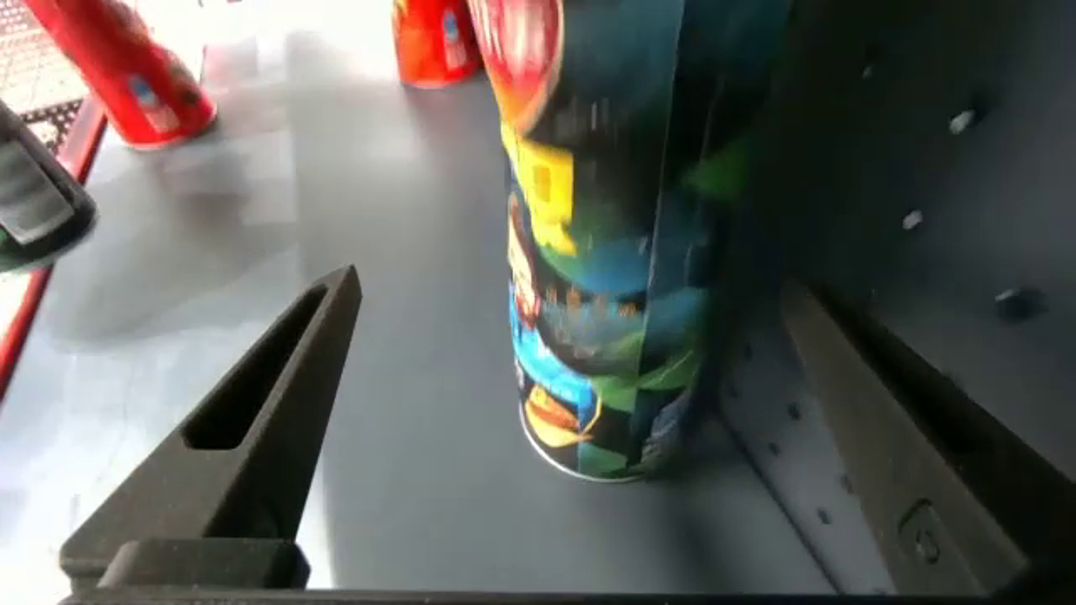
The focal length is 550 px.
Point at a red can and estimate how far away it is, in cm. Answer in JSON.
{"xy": [158, 108], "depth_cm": 36.7}
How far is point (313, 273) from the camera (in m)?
0.30
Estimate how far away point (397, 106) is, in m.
0.40
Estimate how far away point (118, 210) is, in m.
0.35
